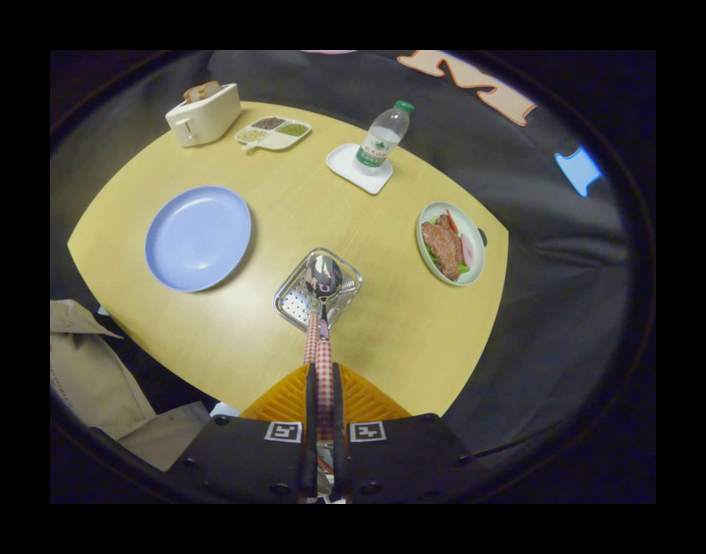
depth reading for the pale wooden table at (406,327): 38.1 cm
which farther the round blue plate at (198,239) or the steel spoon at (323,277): the round blue plate
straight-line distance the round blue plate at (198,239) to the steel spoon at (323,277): 26.1 cm
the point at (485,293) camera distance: 46.1 cm
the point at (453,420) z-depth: 48.1 cm
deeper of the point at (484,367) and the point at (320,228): the point at (484,367)
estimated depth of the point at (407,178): 45.4 cm
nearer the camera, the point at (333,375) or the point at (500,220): the point at (333,375)
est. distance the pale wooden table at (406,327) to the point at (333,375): 28.7 cm
